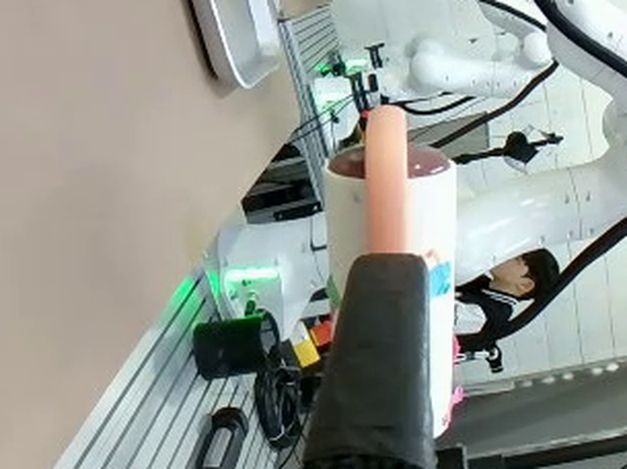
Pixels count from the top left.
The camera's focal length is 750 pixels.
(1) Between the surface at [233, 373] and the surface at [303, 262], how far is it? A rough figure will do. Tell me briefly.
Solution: Close to 215 mm.
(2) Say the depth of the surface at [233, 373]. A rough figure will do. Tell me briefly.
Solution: The depth is 997 mm.
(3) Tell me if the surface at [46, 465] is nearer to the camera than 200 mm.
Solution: no
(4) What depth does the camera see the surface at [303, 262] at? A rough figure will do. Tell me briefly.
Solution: The camera is 1124 mm from the surface at [303, 262].
